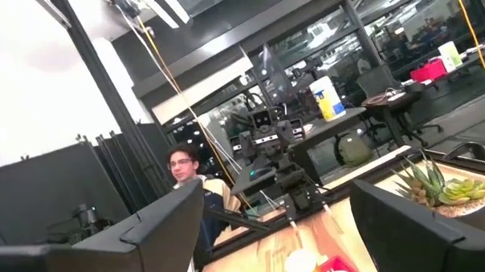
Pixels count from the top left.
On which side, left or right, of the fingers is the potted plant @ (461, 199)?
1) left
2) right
2)
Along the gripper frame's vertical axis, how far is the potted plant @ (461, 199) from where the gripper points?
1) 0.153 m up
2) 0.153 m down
2)
